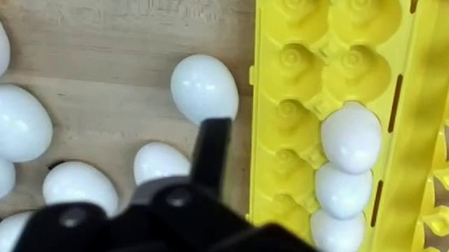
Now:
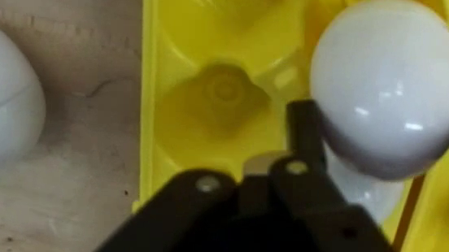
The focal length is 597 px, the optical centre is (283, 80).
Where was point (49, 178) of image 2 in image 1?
hidden
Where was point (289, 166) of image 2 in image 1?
on the gripper
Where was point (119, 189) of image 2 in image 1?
hidden
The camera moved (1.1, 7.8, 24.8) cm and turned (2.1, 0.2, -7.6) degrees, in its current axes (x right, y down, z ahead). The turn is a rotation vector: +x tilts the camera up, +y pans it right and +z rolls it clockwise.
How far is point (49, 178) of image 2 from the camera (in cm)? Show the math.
Same point in image 1: hidden, so can't triangulate
Depth by eye: about 27.1 cm
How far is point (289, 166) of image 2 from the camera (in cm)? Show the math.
Same point in image 1: it moves with the camera, so can't triangulate
Depth by eye: about 12.5 cm
